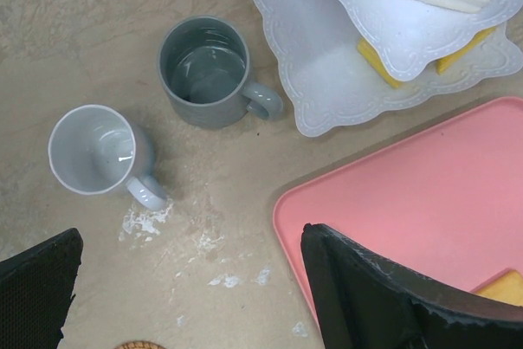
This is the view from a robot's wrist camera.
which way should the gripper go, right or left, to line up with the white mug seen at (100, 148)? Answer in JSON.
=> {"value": "left"}
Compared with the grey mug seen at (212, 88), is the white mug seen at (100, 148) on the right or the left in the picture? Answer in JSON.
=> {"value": "left"}
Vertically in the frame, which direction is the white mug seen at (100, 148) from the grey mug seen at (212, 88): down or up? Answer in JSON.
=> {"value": "down"}
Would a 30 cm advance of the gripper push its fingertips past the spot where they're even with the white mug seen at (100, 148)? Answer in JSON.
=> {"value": true}
